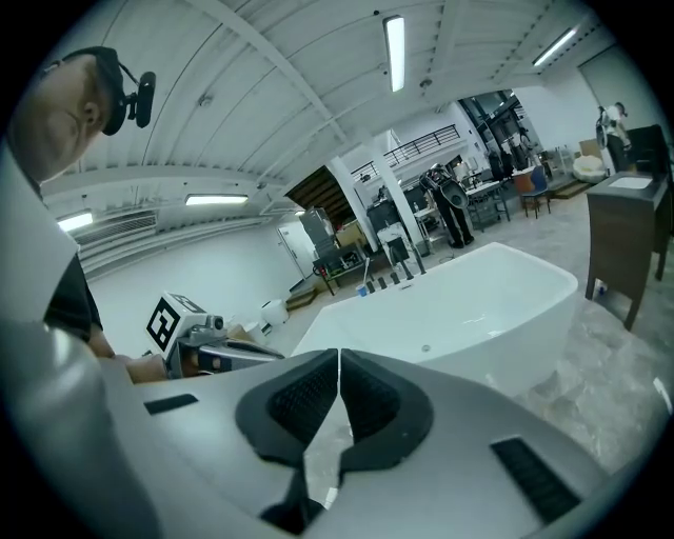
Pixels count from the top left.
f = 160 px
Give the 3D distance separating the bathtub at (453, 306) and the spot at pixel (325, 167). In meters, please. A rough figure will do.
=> About 3.9 m.
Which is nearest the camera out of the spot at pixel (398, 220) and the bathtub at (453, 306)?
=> The bathtub at (453, 306).
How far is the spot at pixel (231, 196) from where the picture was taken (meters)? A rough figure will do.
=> About 2.1 m.
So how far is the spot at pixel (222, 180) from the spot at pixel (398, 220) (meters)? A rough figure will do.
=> About 3.2 m.
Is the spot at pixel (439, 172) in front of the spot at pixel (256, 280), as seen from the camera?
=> Yes.
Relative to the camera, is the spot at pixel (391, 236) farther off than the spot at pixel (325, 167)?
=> No.
